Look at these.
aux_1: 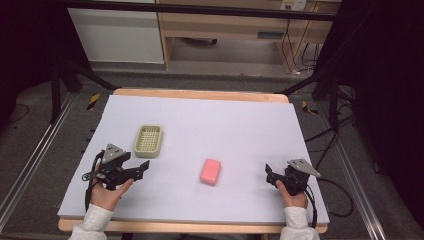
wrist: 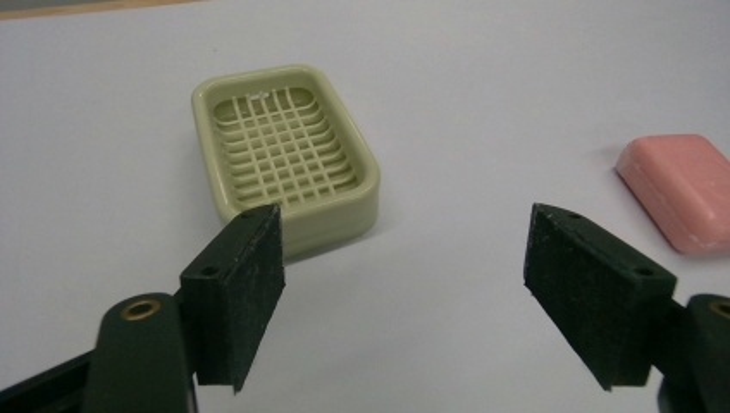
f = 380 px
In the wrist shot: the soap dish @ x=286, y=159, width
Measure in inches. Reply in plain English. Probably around 3.3 in.
